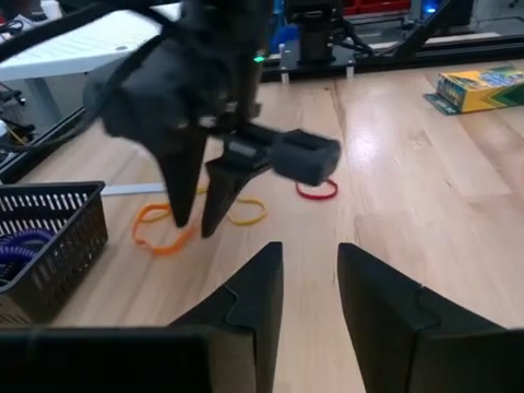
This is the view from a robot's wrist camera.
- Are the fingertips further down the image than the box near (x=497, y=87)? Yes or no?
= Yes
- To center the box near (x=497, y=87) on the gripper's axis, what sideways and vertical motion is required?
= Right by 24.6 centimeters / up by 3.8 centimeters
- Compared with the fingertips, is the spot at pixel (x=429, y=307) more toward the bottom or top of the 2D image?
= Bottom
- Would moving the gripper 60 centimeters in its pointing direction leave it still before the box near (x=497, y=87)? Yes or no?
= No
